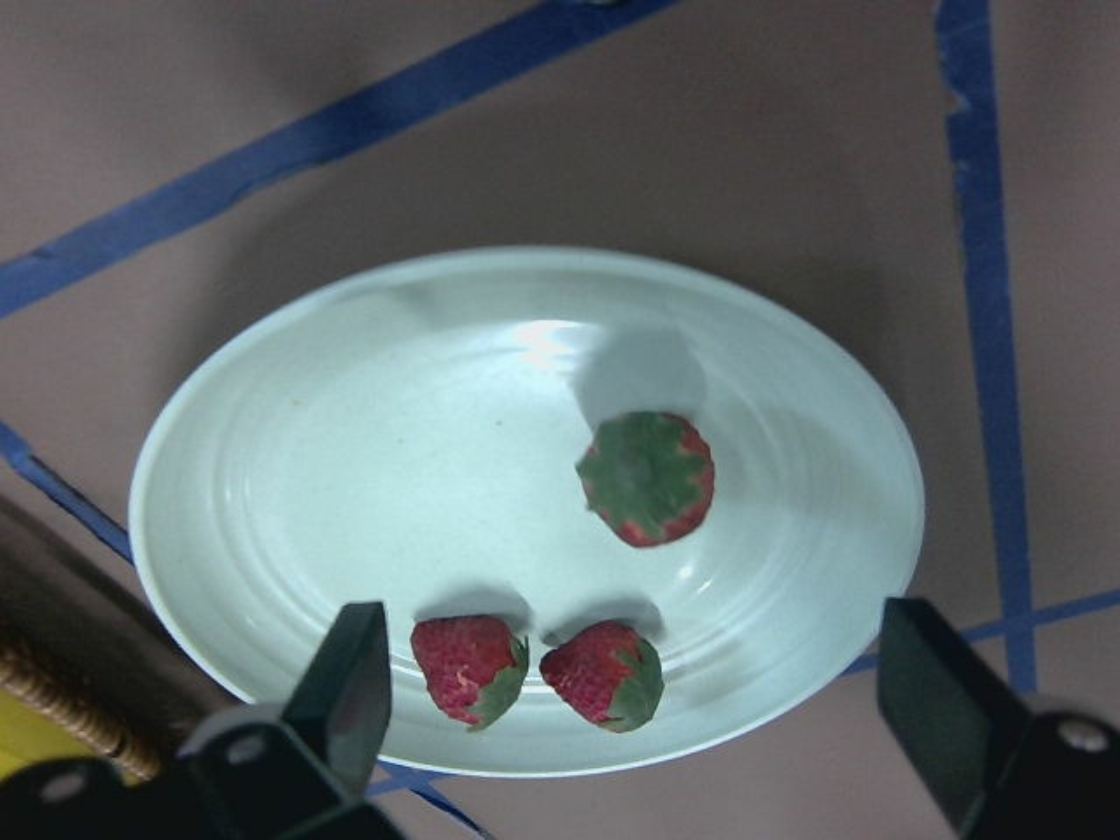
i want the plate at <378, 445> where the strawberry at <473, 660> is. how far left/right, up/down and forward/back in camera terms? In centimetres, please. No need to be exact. Right by 2 cm, then down by 6 cm, then forward by 3 cm.
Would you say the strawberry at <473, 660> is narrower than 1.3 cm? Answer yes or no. No.
